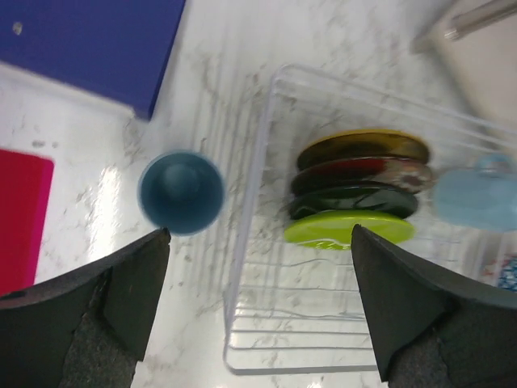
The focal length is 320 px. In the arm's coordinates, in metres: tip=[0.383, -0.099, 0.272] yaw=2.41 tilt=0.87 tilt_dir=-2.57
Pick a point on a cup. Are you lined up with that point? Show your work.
Cup: at (182, 185)
Where the gripper would land if lowered straight down: (205, 204)
Gap right in the picture ≈ -0.020 m
Gap up in the picture ≈ 0.018 m
Picture right, in the arm's axes = (cos(yaw), sin(yaw)) = (cos(2.41), sin(2.41)) = (-0.744, 0.668)
Picture up, in the arm's axes = (-sin(yaw), cos(yaw)) = (-0.668, -0.744)
Move = gap right × picture right + gap up × picture up = -0.020 × (-0.744, 0.668) + 0.018 × (-0.668, -0.744) = (0.003, -0.027) m
New position = tip + move = (0.383, -0.099) + (0.003, -0.027) = (0.386, -0.126) m
Length of the move = √(0.003² + (-0.027)²) = 0.027 m
Lined up (within 0.02 m)? 0.027 ≥ 0.02, so no
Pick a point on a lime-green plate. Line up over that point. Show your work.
Lime-green plate: at (327, 229)
Where the gripper would land if lowered straight down: (205, 204)
Gap right in the picture ≈ 0.122 m
Gap up in the picture ≈ -0.027 m
Picture right, in the arm's axes = (cos(yaw), sin(yaw)) = (cos(2.41), sin(2.41)) = (-0.744, 0.668)
Picture up, in the arm's axes = (-sin(yaw), cos(yaw)) = (-0.668, -0.744)
Move = gap right × picture right + gap up × picture up = 0.122 × (-0.744, 0.668) + (-0.027) × (-0.668, -0.744) = (-0.073, 0.102) m
New position = tip + move = (0.383, -0.099) + (-0.073, 0.102) = (0.310, 0.003) m
Length of the move = √((-0.073)² + 0.102²) = 0.125 m
Lined up before moving (within 0.02 m)? 0.125 ≥ 0.02, so no
